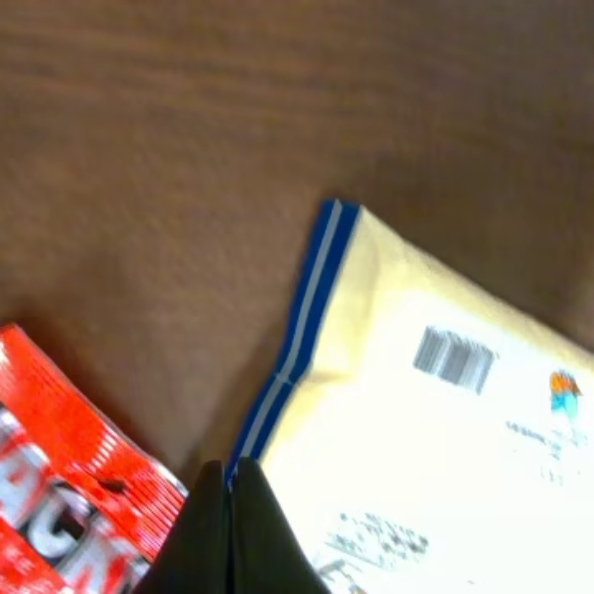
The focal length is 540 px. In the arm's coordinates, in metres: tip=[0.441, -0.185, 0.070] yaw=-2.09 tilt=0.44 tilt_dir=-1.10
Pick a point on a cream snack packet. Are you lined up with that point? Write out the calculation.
Cream snack packet: at (485, 467)
Spot straight below the gripper: (170, 381)
Gap right in the image ≈ 0.113 m
Gap up in the image ≈ -0.034 m
Image right, in the arm's axes = (cos(yaw), sin(yaw)) = (cos(-2.09), sin(-2.09)) = (-0.496, -0.868)
Image up, in the arm's axes = (-sin(yaw), cos(yaw)) = (0.868, -0.496)
Move = gap right × image right + gap up × image up = 0.113 × (-0.496, -0.868) + (-0.034) × (0.868, -0.496) = (-0.086, -0.081) m
Target = tip + move = (0.441, -0.185) + (-0.086, -0.081) = (0.355, -0.266) m
Distance to move = √((-0.086)² + (-0.081)²) = 0.118 m
Lined up (within 0.02 m)? 0.118 ≥ 0.02, so no
